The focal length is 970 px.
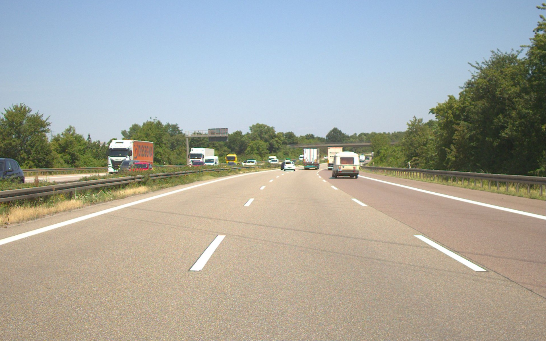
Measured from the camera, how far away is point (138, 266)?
1330 centimetres

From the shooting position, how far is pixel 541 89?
2084 inches

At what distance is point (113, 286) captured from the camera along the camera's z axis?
1136cm

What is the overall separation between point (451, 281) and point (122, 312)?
4.39 meters

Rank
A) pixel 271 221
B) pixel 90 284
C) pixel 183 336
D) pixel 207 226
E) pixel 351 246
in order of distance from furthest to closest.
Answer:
pixel 271 221 > pixel 207 226 > pixel 351 246 > pixel 90 284 > pixel 183 336

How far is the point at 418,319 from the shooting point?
903cm

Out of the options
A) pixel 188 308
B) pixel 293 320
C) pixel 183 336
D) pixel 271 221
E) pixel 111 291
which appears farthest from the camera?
pixel 271 221

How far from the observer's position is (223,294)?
10797 mm

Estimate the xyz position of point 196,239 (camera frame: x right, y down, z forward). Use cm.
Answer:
(-135, 130, 1768)

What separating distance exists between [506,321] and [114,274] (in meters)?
5.43

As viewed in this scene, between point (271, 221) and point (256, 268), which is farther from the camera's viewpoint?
point (271, 221)

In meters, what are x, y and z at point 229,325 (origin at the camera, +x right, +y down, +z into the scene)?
(-0.38, 1.41, 8.77)

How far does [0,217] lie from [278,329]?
15872mm

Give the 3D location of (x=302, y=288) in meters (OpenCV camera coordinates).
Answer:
(0.36, 1.39, 11.18)

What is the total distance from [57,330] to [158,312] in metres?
1.19

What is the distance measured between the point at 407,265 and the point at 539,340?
18.2 ft

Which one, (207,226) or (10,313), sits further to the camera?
(207,226)

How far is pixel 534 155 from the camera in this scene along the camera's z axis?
55934 mm

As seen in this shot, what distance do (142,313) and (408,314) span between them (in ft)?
8.43

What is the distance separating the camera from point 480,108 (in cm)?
7341

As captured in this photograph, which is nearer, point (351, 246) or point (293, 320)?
point (293, 320)

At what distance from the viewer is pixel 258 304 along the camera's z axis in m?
10.0

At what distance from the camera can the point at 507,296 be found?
10538mm
